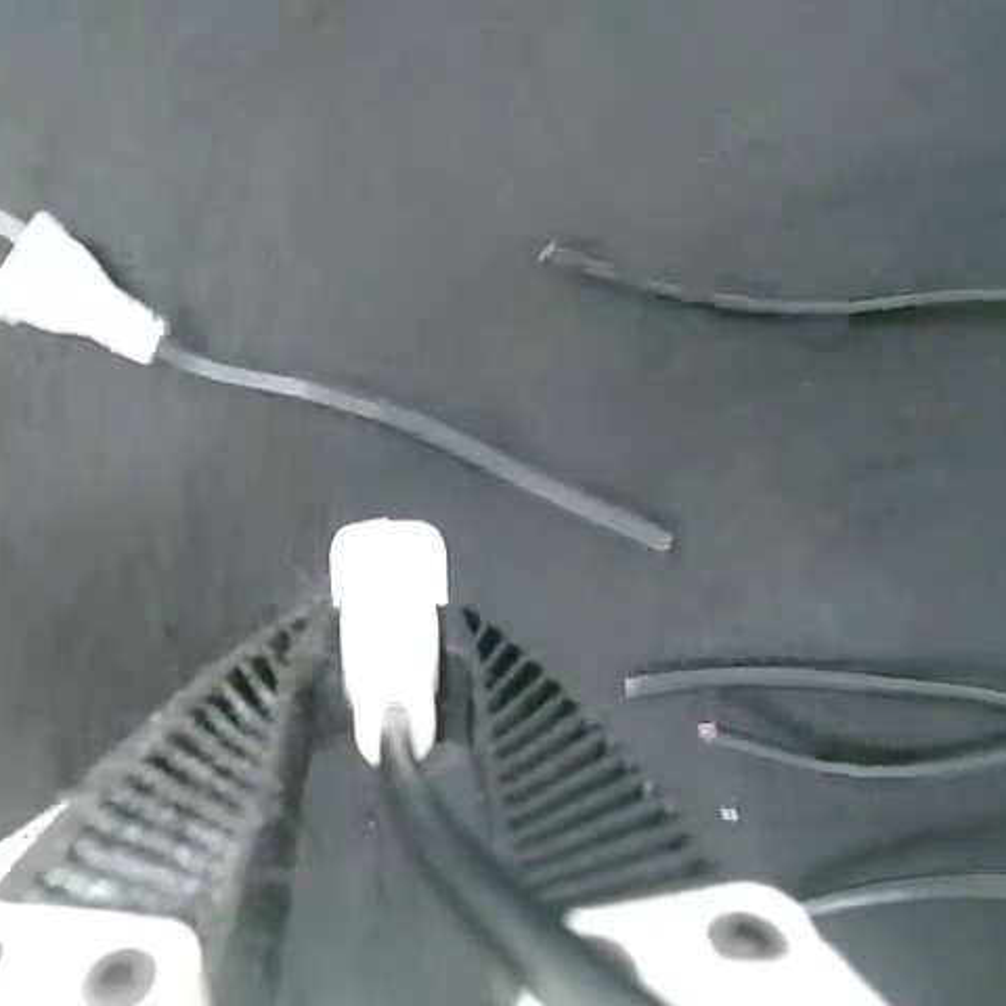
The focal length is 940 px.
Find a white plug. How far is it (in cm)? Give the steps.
Pixel: (388, 573)
Endpoints: (340, 641), (439, 641)
Size in the image = 439 - 340 = 99 px
Actual size: about 1.3 cm
Depth = focal length * actual size / size in the image = 940 * 1.3 / 99 = 12.3 cm
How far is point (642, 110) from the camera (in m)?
0.218
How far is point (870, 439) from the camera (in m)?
0.210
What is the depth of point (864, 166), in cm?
21.2
